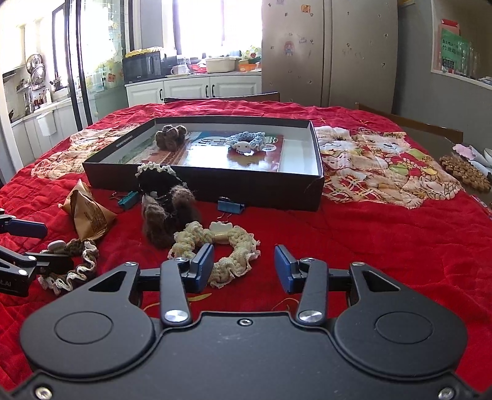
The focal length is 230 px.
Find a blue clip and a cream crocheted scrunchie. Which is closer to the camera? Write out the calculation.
Blue clip: pixel (224, 204), depth ≈ 23.5 cm
Cream crocheted scrunchie: pixel (231, 267), depth ≈ 16.1 cm
Comparison: 16.1 < 23.5
Closer to the camera: cream crocheted scrunchie
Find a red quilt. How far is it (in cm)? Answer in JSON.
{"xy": [436, 246], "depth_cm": 17.1}
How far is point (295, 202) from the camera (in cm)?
22.8
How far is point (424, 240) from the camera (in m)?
0.181
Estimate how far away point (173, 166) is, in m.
0.235
